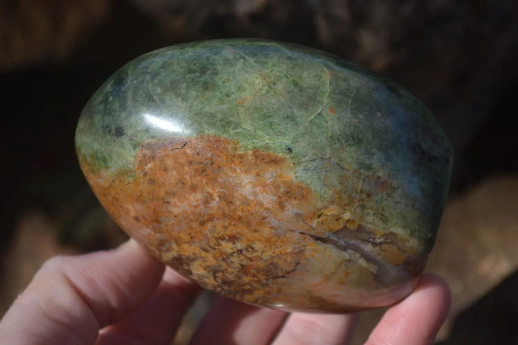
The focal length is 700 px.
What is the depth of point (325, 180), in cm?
17.1
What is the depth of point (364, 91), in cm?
18.0
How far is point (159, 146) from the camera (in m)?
0.17
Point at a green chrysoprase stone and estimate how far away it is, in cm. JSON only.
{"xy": [270, 171], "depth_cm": 17.0}
